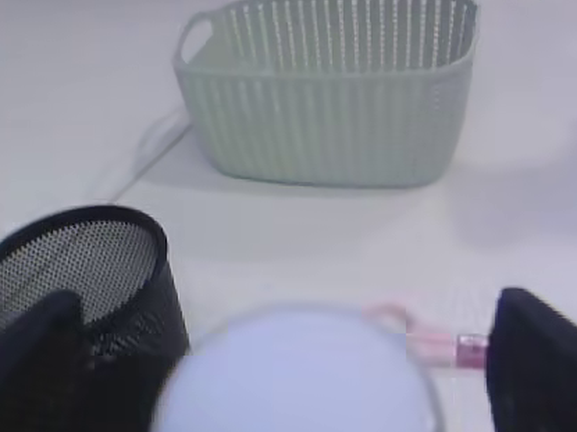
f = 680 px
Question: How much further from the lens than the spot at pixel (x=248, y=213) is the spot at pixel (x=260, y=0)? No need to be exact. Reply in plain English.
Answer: Relative to the camera, the spot at pixel (x=260, y=0) is deeper than the spot at pixel (x=248, y=213) by 0.08 metres.

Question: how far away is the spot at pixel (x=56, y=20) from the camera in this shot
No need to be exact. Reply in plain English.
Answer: The distance from the camera to the spot at pixel (x=56, y=20) is 0.85 metres.

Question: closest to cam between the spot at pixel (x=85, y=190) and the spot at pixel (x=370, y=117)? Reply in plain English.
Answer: Between the spot at pixel (x=85, y=190) and the spot at pixel (x=370, y=117), the lens is nearest to the spot at pixel (x=370, y=117).

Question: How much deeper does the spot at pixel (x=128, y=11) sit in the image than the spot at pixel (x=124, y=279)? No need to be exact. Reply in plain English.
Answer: Relative to the spot at pixel (x=124, y=279), the spot at pixel (x=128, y=11) is further back by 0.55 metres.

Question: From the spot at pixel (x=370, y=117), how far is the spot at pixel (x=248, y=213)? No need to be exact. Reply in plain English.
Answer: The distance of the spot at pixel (x=370, y=117) from the spot at pixel (x=248, y=213) is about 0.11 metres.

